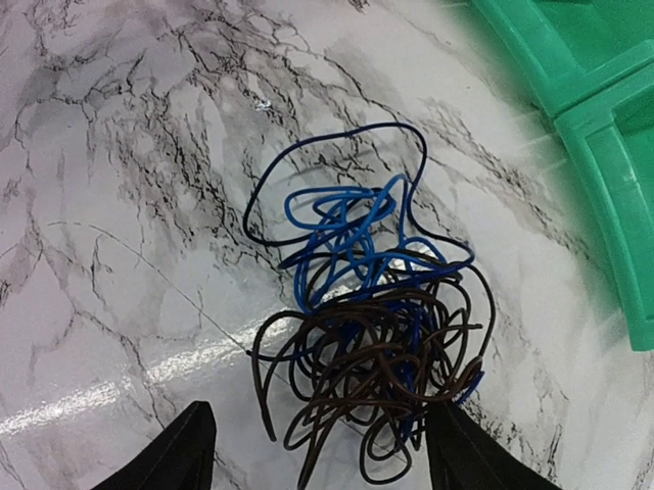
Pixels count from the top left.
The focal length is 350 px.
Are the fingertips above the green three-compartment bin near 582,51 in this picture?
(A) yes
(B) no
B
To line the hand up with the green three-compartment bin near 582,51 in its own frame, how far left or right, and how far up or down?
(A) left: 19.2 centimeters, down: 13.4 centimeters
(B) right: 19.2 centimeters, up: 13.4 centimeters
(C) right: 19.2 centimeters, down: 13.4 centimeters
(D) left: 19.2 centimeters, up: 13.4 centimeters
B
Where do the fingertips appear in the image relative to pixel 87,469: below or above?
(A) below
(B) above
B
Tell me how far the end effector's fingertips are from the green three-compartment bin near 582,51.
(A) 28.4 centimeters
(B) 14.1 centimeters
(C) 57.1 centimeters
A
